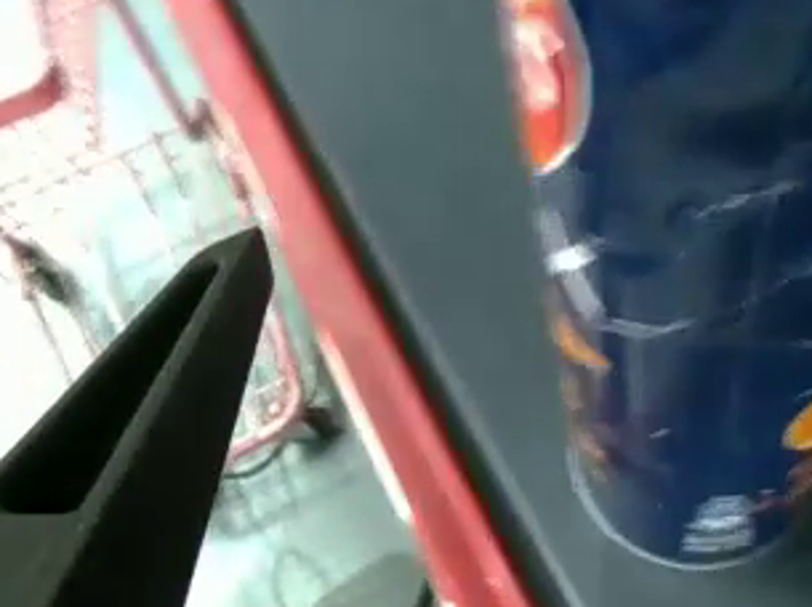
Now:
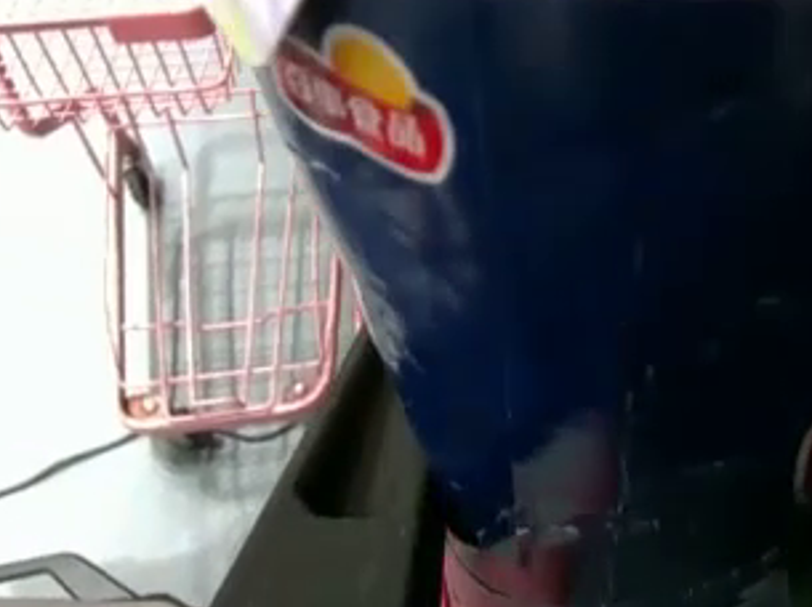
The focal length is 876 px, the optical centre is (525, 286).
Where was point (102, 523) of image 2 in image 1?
hidden
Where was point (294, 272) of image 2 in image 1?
hidden
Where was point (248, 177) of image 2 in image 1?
[149, 238]
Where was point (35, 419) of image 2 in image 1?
hidden
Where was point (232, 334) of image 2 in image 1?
hidden
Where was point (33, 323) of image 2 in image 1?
out of view
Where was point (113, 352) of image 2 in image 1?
hidden
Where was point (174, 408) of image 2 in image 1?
hidden
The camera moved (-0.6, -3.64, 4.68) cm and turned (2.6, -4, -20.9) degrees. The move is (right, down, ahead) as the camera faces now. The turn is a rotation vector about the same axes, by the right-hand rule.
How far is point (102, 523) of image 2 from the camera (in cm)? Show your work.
In image 1: hidden, so can't triangulate
Depth ≈ 112.9 cm
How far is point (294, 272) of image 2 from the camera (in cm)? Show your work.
In image 1: hidden, so can't triangulate
Depth ≈ 133.5 cm
